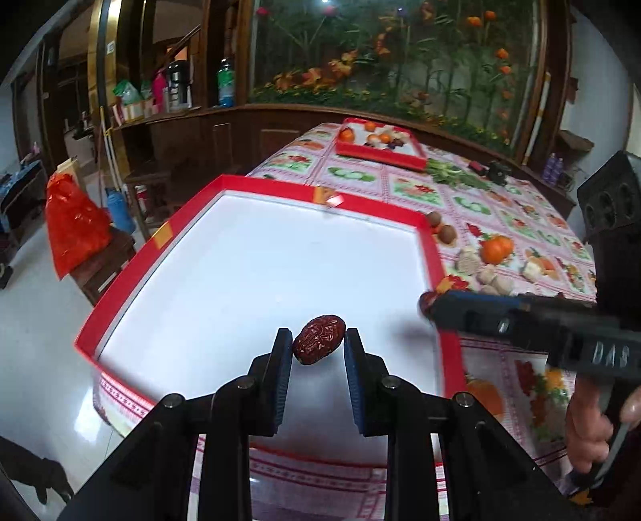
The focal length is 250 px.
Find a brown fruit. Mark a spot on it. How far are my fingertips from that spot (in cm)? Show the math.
Where the fingertips would meet: pixel (317, 335), depth ≈ 13.1 cm
Brown fruit: pixel (321, 335), depth ≈ 11.6 cm
Forward = object depth - fingertip depth = 11.6 - 13.1 = -1.5 cm
Right of the fingertips ≈ 0.2 cm
Down from the fingertips ≈ -0.4 cm
Distance = √(forward² + right² + down²) = √((-1.5)² + 0.2² + (-0.4)²) = 1.6 cm
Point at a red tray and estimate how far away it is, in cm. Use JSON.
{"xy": [410, 161], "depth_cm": 45.7}
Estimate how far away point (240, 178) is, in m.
0.287
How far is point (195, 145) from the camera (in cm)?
119.8
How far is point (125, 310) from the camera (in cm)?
16.1
